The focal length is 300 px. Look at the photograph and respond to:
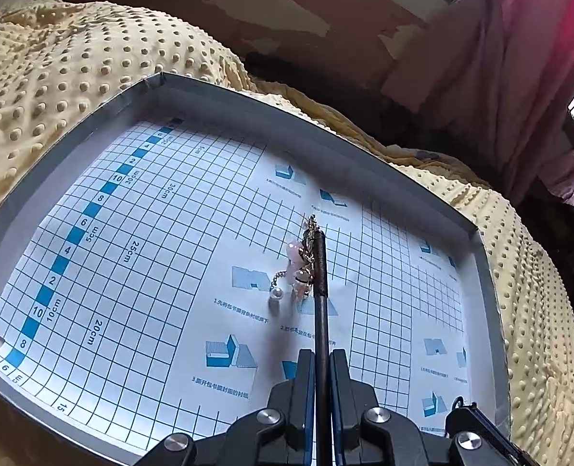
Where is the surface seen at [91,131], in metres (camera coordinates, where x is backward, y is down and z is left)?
(-0.168, -0.078, 0.139)

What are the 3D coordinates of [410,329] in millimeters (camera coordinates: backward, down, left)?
(-194, 68, -89)

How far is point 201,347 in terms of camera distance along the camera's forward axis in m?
0.137

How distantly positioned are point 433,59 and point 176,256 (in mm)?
932

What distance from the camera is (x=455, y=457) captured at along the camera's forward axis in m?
0.050

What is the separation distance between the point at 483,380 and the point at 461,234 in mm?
150

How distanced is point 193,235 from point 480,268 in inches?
9.99

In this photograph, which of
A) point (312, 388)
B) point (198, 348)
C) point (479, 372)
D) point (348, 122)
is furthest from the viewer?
point (348, 122)

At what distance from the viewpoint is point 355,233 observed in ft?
0.754

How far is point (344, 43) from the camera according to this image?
30.92 inches

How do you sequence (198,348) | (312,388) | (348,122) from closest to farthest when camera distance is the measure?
(312,388) < (198,348) < (348,122)

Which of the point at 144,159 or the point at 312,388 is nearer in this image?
the point at 312,388

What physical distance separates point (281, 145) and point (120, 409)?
220 mm

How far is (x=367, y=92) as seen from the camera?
2.784 feet

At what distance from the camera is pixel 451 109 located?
32.17 inches

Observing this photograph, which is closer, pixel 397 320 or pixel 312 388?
pixel 312 388

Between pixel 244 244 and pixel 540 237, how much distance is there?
3.941 feet

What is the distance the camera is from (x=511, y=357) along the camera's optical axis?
0.213m

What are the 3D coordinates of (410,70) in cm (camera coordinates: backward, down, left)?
(-75.9, -51.8, -35.2)

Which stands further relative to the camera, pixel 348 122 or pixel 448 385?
pixel 348 122

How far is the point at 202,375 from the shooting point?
12.9 centimetres

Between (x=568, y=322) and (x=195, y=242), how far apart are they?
22.78 inches

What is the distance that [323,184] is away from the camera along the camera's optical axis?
0.250 meters
